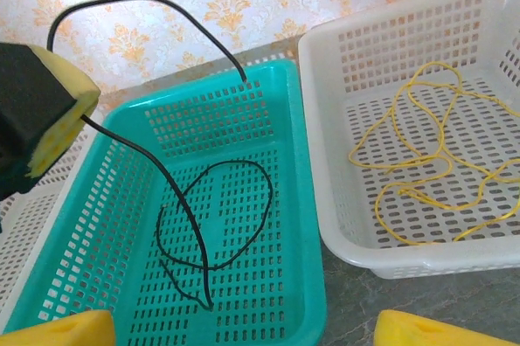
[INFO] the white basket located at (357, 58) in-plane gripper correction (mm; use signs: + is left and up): (-150, 42)
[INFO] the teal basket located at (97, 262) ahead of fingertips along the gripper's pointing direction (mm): 233
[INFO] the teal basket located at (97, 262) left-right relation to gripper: left
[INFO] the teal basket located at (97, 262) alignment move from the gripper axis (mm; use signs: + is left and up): (159, -152)
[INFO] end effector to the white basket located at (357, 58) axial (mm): 416
